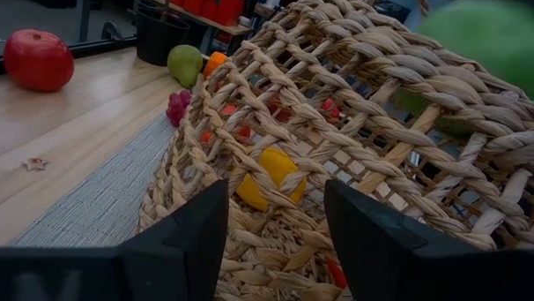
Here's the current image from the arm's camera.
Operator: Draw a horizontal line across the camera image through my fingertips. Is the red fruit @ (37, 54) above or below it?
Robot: The red fruit @ (37, 54) appears above the fingertips in the camera image.
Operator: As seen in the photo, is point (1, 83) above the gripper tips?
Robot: Yes.
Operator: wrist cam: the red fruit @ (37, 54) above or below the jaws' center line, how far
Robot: The red fruit @ (37, 54) is 3.8 centimeters up.
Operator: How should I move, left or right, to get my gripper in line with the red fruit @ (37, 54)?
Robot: Easy: left.
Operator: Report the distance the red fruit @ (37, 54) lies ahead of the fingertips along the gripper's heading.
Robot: Looks like 29.1 centimeters.
